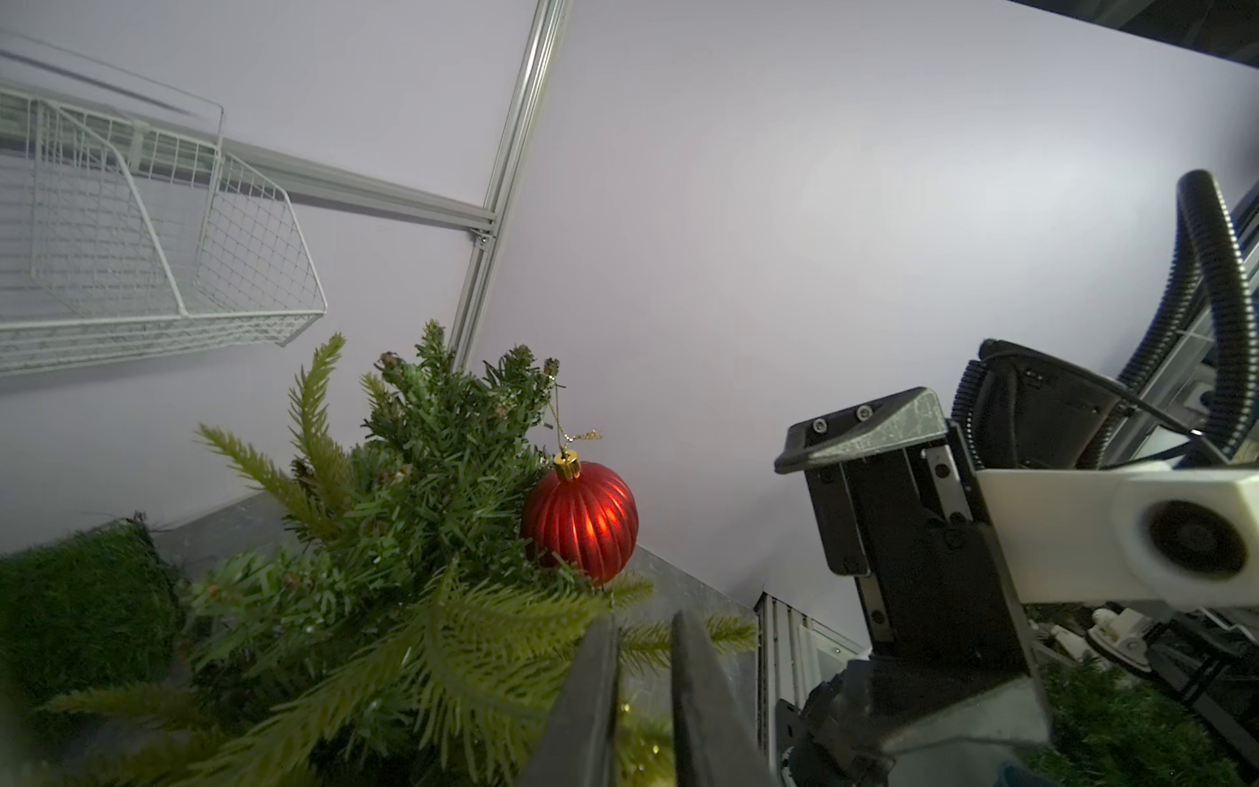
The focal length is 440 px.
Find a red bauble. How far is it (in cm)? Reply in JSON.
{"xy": [579, 520], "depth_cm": 19.4}
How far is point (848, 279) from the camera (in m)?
0.699
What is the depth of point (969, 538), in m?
0.157
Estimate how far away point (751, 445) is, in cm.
78.7
